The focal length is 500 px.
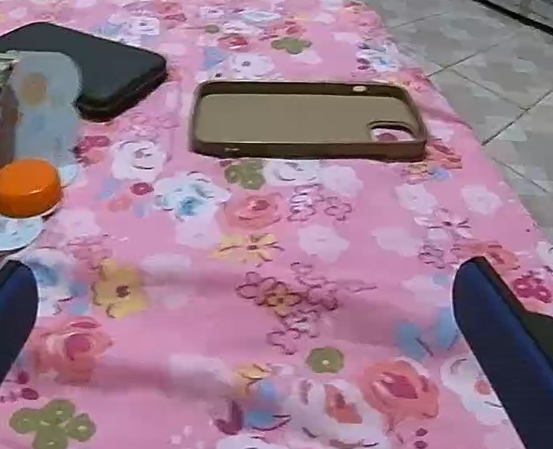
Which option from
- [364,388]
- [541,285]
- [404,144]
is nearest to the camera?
[364,388]

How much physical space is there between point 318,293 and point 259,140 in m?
0.12

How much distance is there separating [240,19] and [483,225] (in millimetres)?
292

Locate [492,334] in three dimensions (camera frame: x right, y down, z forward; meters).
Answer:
(0.043, 0.024, 0.094)

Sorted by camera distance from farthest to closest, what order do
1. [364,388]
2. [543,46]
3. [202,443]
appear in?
1. [543,46]
2. [364,388]
3. [202,443]

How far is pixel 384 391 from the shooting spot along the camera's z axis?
187 mm

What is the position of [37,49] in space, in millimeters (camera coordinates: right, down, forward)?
(-186, -130, 342)

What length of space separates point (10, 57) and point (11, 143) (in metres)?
0.05

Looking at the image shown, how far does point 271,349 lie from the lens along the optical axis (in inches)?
7.68

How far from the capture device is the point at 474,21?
1.78 meters

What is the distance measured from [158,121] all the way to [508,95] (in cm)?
132.1

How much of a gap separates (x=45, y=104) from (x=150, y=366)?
0.577 feet

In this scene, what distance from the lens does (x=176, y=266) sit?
0.21 meters

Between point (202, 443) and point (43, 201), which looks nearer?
point (202, 443)

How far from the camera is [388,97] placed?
1.122 ft

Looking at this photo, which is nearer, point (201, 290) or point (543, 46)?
point (201, 290)

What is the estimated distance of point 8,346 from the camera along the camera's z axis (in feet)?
0.30

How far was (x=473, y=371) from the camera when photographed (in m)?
0.19

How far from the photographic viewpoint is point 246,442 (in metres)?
0.17

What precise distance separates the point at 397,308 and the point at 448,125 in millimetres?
173

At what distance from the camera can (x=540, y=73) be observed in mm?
1477

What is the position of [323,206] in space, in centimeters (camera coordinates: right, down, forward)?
(2.4, -0.9, 25.9)

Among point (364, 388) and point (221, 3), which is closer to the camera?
point (364, 388)
